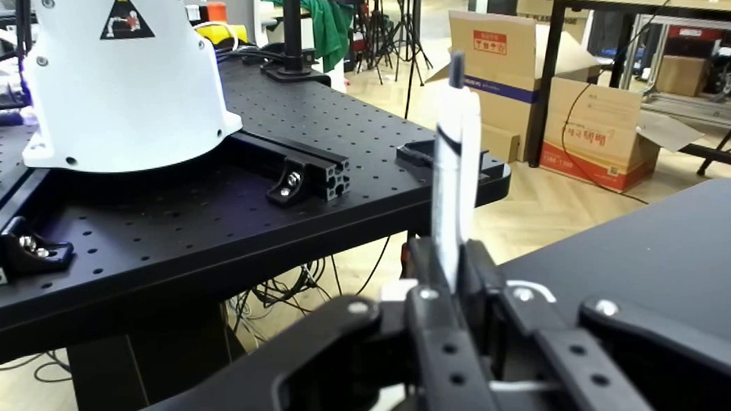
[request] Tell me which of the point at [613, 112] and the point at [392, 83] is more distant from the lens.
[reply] the point at [392, 83]
